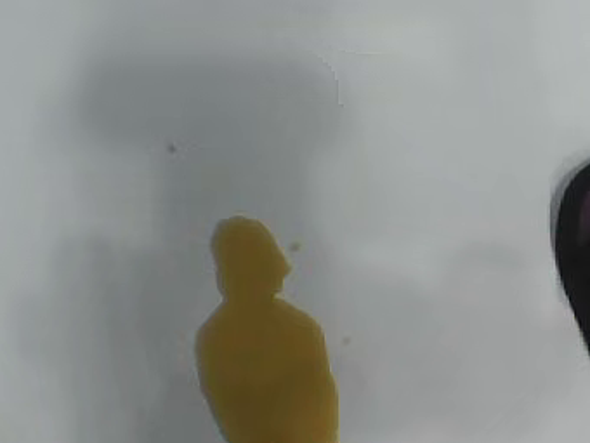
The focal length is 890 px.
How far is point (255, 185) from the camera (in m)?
0.30
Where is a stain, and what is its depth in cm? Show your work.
Location: (269, 388)
Edges: (199, 361), (322, 331)
Size in pixels = sqrt((322 - 199)**2 + (361 - 331)**2) = 127 px
Real size ~ 4.4 cm
Distance = focal length * real size / size in pixels = 890 * 4.4 / 127 = 30.8 cm
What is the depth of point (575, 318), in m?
0.27
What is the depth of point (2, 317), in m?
0.32
